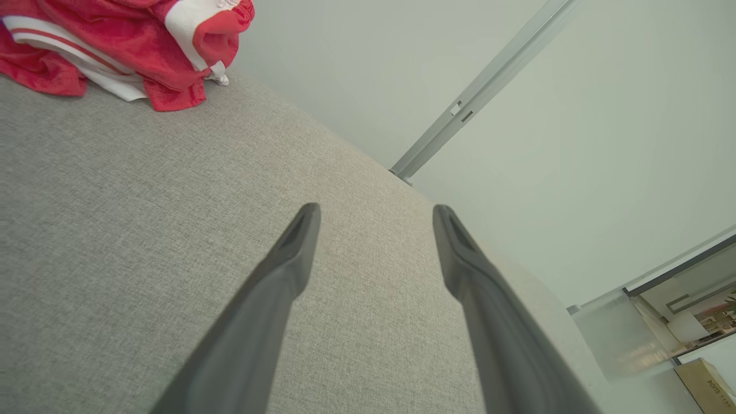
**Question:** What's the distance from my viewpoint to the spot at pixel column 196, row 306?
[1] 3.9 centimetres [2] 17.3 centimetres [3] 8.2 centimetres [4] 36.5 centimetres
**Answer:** 2

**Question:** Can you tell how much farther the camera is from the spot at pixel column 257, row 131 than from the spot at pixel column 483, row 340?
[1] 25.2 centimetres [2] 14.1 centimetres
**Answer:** 1

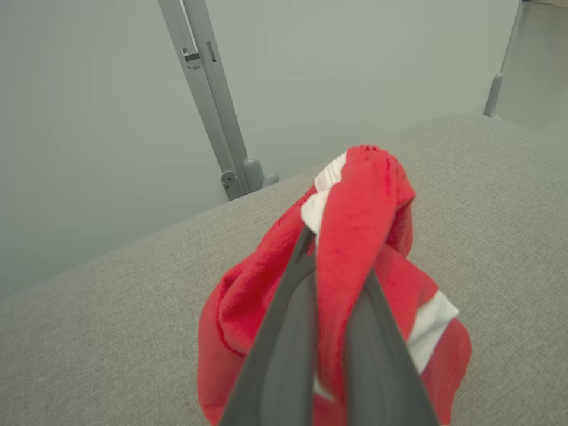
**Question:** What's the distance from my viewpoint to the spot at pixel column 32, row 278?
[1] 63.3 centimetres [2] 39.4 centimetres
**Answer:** 1

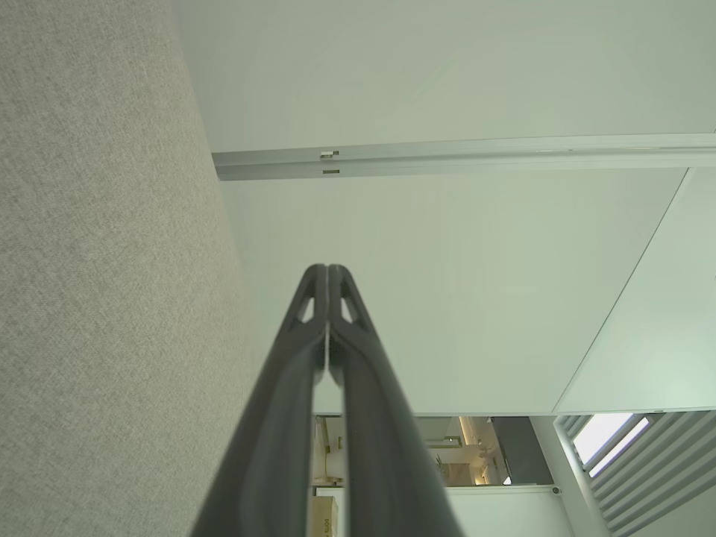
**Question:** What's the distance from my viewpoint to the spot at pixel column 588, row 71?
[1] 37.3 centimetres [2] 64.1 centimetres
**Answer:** 2

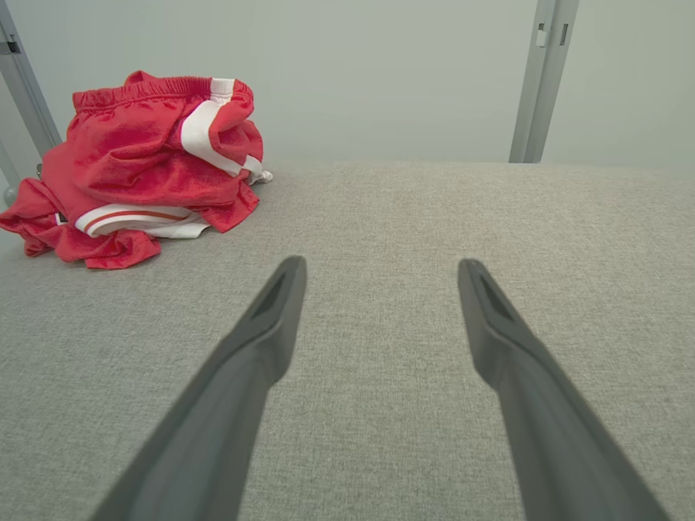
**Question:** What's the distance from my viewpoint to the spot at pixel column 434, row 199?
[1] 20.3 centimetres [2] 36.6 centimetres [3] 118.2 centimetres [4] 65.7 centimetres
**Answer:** 2

